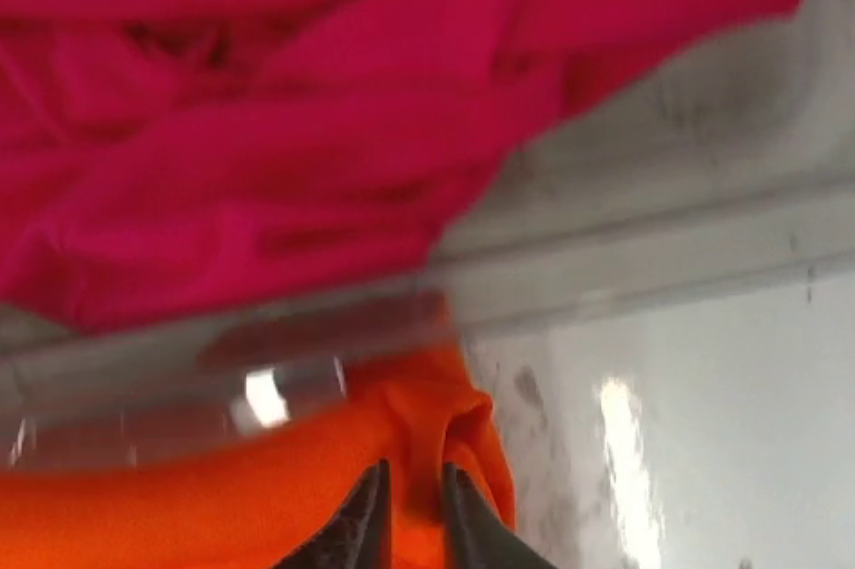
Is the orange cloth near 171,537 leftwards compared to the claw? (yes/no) Yes
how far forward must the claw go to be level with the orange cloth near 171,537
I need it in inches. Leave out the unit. 0.2
